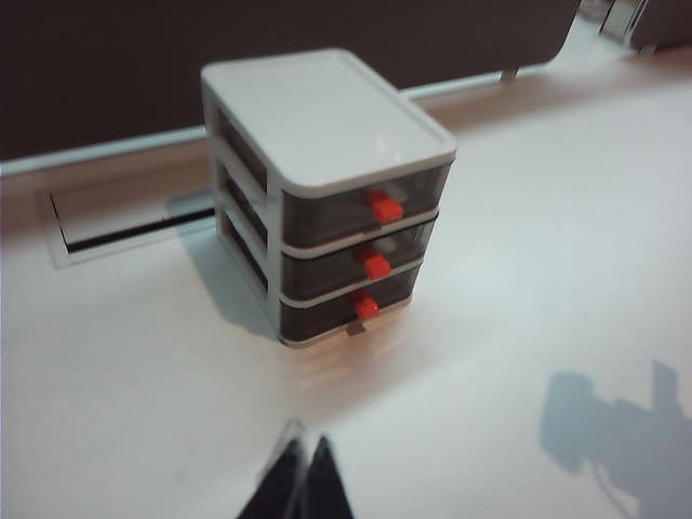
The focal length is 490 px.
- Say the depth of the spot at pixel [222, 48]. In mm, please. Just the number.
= 507
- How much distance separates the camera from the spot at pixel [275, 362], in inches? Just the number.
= 15.0
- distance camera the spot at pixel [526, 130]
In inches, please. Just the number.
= 27.6
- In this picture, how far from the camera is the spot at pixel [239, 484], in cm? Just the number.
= 31.3
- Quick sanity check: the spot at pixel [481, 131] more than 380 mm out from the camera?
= yes
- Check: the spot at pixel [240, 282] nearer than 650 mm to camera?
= yes
